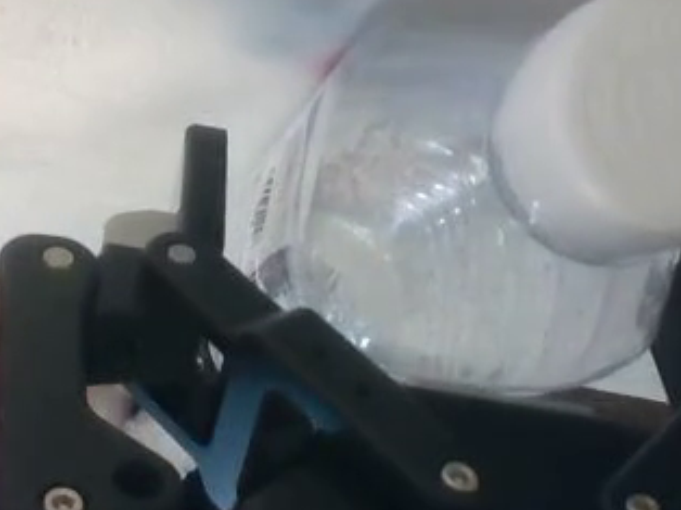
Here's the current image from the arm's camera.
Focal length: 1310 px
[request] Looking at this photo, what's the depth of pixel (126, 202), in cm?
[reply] 43.2 cm
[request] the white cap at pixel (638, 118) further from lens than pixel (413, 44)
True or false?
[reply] false
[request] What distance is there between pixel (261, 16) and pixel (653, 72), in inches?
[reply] 3.6 in
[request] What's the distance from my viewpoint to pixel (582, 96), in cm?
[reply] 17.5 cm
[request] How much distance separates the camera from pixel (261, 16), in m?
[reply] 0.241 m
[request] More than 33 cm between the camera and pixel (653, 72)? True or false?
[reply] false
